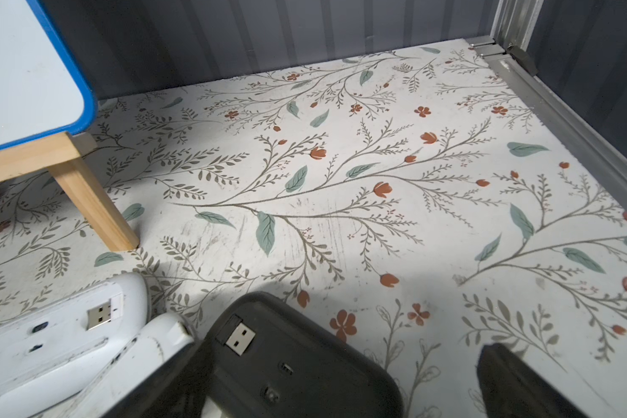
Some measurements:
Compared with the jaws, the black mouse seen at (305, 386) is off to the left.
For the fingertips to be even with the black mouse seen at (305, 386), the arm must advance 0.8 in.
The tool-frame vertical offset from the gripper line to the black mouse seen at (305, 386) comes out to 1.9 in down.
